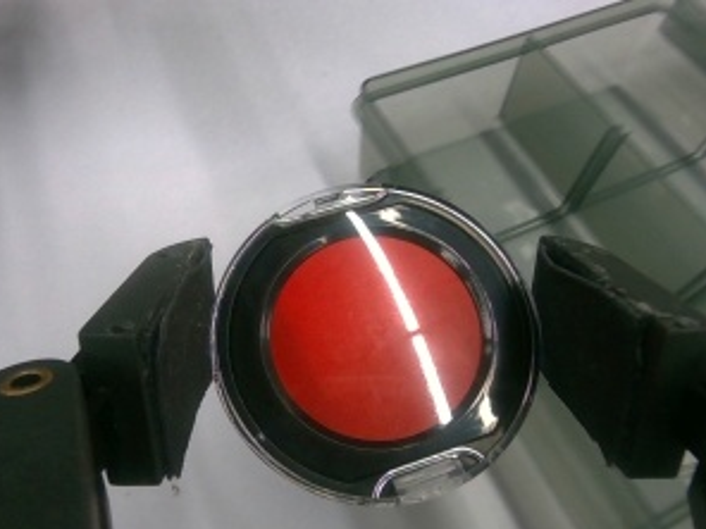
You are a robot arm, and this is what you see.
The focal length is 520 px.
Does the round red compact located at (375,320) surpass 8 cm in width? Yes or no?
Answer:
no
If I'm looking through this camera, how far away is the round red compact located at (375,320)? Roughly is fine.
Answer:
approximately 9 cm
